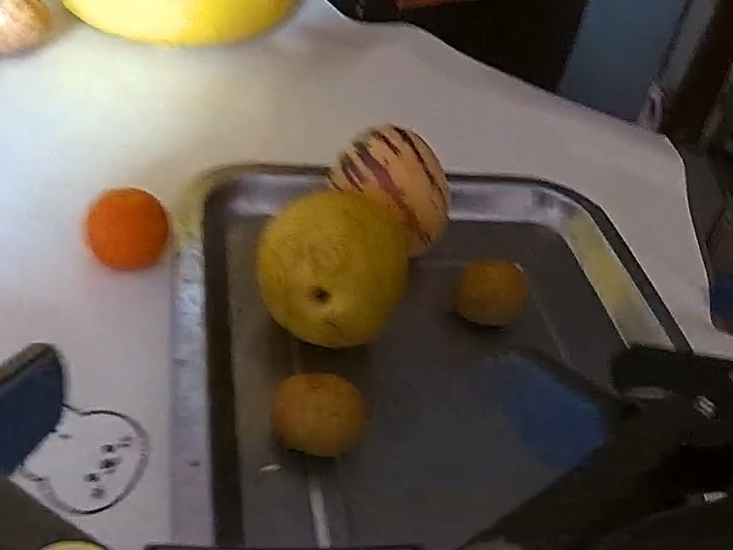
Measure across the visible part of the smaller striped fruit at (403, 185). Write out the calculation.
True size ≈ 5.2 cm
Endpoints: (352, 140), (446, 223)
Size in the image = sqrt((446 - 352)^2 + (223 - 140)^2) = 125 px
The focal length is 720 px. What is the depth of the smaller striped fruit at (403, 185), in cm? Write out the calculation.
Distance from the camera = focal length * true size / size in the image = 720 * 5.2 / 125 = 30.0 cm
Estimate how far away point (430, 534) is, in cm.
19.9
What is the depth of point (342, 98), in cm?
44.0
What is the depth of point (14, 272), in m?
0.27
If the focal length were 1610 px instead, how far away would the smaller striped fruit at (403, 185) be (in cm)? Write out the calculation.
Distance from the camera = focal length * true size / size in the image = 1610 * 5.2 / 125 = 67.0 cm
